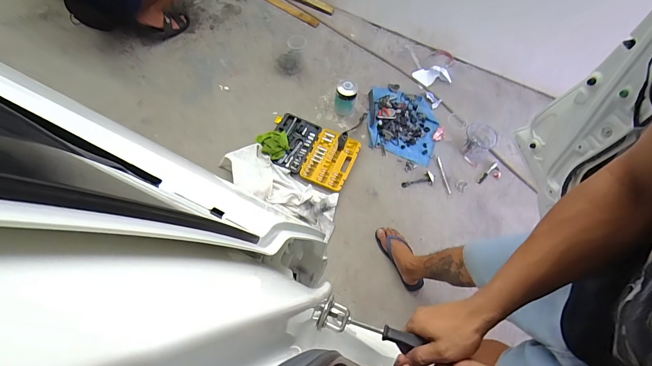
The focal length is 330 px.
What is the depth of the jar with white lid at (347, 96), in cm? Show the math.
Opposite edges: (349, 80), (340, 116)
True size across the view ~ 17.4 cm
Size in the image = sqrt((349 - 340)**2 + (116 - 80)**2) = 37 px
Depth = focal length * true size / size in the image = 330 * 17.4 / 37 = 155.2 cm
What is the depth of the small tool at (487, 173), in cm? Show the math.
Opposite edges: (477, 181), (498, 165)
True size across the view ~ 12.4 cm
Size in the image = sqrt((498 - 477)**2 + (181 - 165)**2) = 26 px
Depth = focal length * true size / size in the image = 330 * 12.4 / 26 = 157.4 cm
